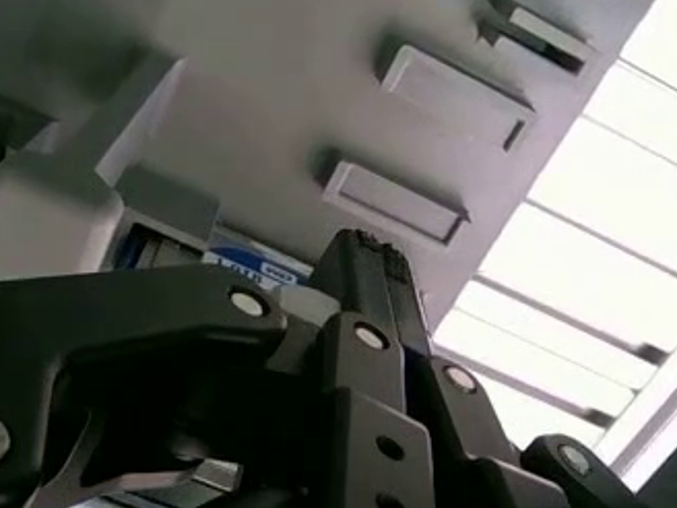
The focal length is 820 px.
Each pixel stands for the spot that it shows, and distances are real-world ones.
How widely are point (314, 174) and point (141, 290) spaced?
220 mm

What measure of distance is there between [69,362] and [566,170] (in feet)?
0.910

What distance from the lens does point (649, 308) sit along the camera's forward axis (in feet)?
1.191

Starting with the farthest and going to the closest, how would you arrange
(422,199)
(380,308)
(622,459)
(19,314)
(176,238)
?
1. (622,459)
2. (422,199)
3. (176,238)
4. (380,308)
5. (19,314)

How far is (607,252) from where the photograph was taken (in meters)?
0.351

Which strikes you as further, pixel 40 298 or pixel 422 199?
pixel 422 199

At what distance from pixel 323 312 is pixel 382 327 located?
0.013 m

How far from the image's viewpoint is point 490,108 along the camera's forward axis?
1.010ft

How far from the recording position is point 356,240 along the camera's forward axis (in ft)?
0.549

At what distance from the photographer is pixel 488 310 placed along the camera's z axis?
36.2 centimetres

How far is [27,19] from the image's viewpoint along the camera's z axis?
0.300 metres

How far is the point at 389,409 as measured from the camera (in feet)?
0.334

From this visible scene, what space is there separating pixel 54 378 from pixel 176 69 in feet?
0.773

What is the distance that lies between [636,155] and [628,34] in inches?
1.98

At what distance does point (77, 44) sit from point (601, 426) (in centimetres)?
28.7

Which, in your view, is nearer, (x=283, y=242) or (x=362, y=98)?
(x=362, y=98)

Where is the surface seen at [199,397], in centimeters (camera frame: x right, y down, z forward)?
(-1.9, 1.9, 10.8)

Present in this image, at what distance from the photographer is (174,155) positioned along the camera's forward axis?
321 mm

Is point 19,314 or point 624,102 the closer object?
point 19,314

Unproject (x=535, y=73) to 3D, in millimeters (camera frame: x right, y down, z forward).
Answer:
(71, -65, 308)

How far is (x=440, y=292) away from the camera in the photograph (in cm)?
35.0

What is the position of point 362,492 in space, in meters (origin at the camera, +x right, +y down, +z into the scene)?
(0.002, 0.025, 0.083)

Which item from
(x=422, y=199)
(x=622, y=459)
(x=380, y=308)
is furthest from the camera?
(x=622, y=459)
